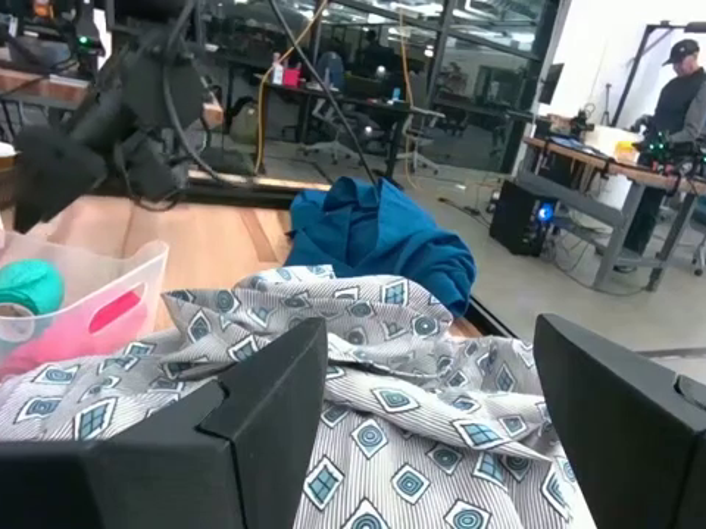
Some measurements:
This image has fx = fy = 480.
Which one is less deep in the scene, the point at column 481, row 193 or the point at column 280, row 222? The point at column 280, row 222
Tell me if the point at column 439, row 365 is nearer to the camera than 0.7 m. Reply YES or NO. YES
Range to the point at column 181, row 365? 0.30 m
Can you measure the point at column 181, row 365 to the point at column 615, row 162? 2.76 m
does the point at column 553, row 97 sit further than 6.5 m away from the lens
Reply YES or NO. NO
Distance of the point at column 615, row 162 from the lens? 2.50 m
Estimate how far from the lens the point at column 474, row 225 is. 3.68 m
